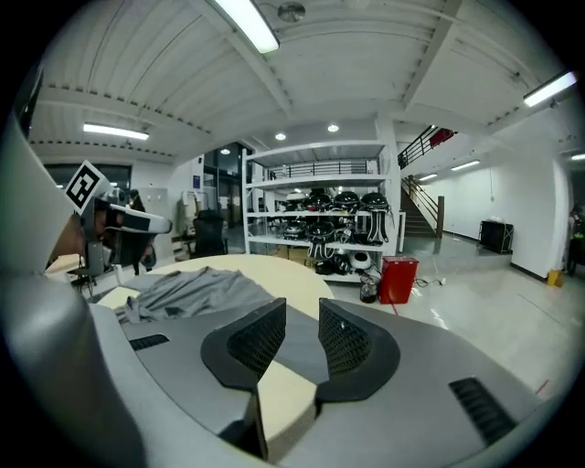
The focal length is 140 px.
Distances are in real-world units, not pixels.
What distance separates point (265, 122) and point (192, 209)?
3197 mm

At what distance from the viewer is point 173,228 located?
308.1 centimetres

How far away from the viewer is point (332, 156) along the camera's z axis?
175.3 centimetres

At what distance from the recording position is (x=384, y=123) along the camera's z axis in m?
1.494

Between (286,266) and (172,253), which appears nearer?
(286,266)

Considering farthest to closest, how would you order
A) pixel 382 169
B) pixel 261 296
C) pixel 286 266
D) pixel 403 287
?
pixel 382 169, pixel 403 287, pixel 286 266, pixel 261 296

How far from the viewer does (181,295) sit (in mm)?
359

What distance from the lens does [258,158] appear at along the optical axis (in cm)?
172.8

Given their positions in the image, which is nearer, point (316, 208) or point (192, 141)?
point (316, 208)

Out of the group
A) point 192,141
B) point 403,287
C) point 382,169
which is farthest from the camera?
point 192,141

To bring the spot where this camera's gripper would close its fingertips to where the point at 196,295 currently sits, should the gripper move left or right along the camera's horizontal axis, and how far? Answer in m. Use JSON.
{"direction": "left", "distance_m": 0.335}

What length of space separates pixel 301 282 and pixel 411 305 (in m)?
1.508

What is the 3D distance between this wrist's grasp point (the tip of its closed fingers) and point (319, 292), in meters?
0.385

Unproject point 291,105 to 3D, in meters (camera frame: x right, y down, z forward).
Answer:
(-0.120, -2.057, 1.761)

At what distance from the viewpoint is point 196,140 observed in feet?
7.566

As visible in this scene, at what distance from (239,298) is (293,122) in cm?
266.1

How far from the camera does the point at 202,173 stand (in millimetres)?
3904

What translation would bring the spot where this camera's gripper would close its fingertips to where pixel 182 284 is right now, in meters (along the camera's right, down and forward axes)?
(-0.451, 0.151, 0.326)

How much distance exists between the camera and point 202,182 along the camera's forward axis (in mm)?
3941

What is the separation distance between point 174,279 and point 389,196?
7.135 ft

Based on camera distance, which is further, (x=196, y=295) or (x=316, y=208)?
(x=316, y=208)

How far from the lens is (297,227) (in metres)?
1.832

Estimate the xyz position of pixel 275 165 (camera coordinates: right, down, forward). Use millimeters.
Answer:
(-371, -1088, 2094)

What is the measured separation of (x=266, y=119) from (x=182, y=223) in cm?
351.5

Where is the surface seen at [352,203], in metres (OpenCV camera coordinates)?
(0.585, -0.324, 1.433)

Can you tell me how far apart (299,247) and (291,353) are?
1.715 m

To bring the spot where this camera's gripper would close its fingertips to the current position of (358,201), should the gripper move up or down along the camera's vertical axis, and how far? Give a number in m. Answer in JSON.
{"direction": "up", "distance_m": 0.405}
